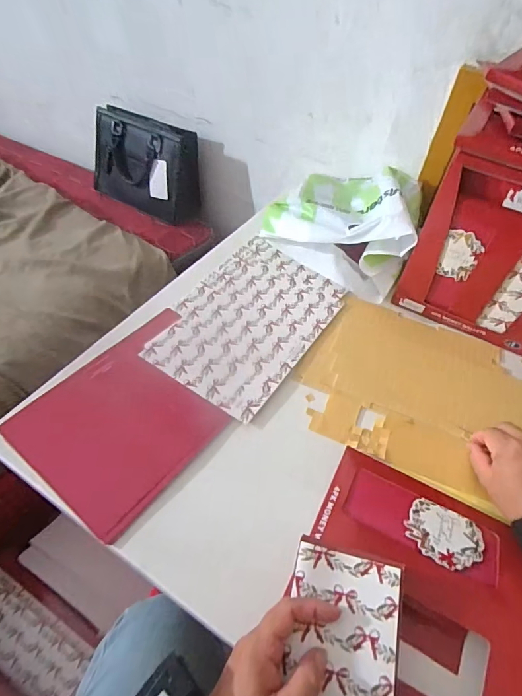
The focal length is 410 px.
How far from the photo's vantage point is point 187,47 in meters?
0.84

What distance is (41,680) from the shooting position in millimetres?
634

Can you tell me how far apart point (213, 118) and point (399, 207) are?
0.54m

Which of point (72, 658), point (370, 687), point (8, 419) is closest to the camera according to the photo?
point (370, 687)

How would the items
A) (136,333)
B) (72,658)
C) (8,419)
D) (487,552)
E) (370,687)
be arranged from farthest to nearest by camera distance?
(72,658) > (136,333) > (8,419) > (487,552) > (370,687)

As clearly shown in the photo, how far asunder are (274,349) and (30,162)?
974mm

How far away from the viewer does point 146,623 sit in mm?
460

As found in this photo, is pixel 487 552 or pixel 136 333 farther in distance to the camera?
pixel 136 333

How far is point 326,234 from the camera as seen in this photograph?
24.47 inches

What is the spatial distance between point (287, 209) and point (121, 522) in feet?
1.71

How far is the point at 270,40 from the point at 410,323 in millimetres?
596

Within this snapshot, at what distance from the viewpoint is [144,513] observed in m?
0.41

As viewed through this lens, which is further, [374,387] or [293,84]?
[293,84]

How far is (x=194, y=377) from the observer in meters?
0.52

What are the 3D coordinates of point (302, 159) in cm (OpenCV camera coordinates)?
(8.7, -39.9, 85.8)

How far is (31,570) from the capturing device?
759 millimetres

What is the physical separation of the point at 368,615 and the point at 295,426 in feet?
0.68

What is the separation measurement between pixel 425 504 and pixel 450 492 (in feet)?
0.13

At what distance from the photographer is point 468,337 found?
1.985 ft

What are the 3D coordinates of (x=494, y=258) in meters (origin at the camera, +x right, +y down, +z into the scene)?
(0.298, -0.114, 0.517)

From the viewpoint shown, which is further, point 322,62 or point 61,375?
point 322,62

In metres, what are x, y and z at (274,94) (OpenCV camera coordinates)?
(0.027, -0.512, 0.819)

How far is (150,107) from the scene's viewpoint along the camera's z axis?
949 millimetres
